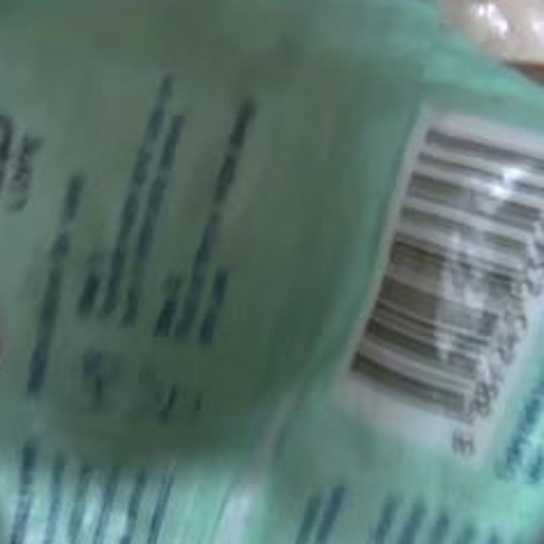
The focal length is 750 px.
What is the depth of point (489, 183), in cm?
6.6
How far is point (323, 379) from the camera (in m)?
0.073
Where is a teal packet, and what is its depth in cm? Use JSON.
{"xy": [305, 266], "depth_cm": 7.1}
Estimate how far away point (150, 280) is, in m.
0.074
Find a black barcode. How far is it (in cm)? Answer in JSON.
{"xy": [494, 194], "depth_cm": 6.6}
